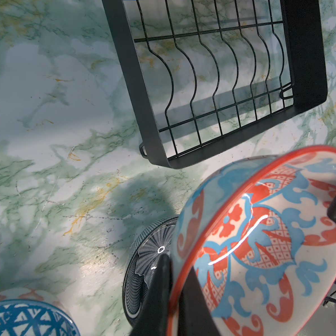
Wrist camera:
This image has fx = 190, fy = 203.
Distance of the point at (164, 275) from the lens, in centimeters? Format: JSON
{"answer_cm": 7.9}
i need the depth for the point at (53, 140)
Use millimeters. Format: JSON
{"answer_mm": 189}
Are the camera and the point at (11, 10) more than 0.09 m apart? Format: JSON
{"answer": true}
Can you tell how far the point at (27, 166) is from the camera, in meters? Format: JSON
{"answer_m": 0.182}
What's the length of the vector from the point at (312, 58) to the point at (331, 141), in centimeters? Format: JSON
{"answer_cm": 24.4}
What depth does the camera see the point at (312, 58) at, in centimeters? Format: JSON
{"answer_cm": 27.4}
